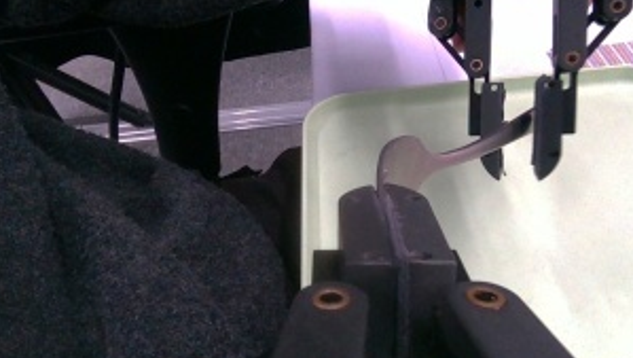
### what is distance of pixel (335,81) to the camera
~15.0 inches

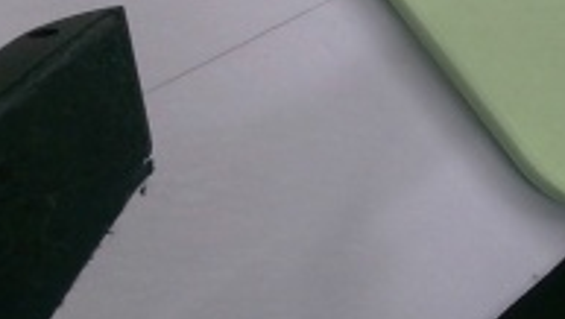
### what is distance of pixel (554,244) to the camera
~7.1 inches

